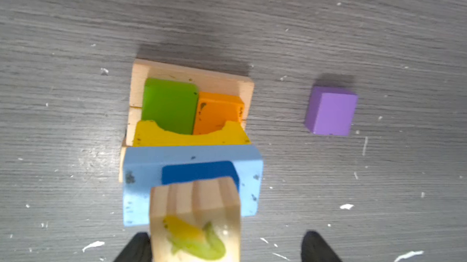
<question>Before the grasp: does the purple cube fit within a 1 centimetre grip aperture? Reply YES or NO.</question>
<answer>NO</answer>
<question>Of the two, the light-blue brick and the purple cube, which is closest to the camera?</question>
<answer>the light-blue brick</answer>
